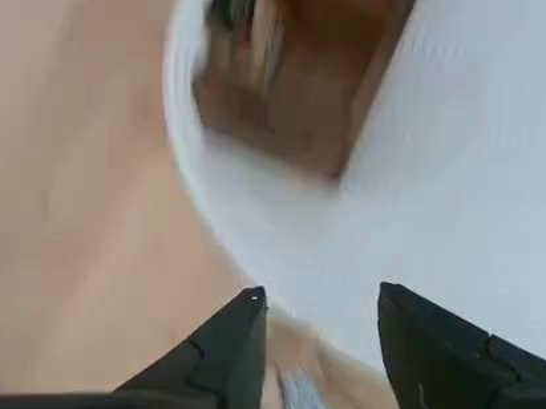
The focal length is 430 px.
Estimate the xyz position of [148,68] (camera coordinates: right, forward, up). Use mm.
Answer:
(-74, 260, 81)

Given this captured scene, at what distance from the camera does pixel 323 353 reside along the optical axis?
20.3 centimetres

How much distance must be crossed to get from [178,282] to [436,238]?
135mm

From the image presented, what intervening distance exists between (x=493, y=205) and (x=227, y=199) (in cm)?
14.3

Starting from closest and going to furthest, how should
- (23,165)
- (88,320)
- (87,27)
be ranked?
(88,320), (23,165), (87,27)

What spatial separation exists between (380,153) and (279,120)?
0.06 m

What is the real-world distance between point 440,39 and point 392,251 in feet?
0.46

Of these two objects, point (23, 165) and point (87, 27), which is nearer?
point (23, 165)

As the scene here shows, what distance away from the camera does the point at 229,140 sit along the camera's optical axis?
9.58 inches

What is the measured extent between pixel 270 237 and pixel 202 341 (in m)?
0.15

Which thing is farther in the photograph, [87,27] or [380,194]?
[87,27]

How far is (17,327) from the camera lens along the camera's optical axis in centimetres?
20.9

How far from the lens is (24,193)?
23.3 cm

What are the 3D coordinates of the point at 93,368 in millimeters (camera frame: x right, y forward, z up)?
(-85, 202, -78)

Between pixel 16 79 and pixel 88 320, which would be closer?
pixel 88 320

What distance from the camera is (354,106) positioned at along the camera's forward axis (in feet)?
0.75

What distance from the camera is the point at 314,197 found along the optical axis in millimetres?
231

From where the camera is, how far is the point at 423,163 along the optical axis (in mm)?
238

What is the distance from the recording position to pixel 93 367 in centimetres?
20.2

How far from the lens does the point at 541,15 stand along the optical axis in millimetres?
273

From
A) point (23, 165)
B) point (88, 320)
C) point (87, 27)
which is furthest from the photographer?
point (87, 27)

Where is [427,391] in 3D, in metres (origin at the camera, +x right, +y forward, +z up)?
(0.028, 0.076, -0.034)

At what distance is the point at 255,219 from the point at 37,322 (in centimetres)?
11.9
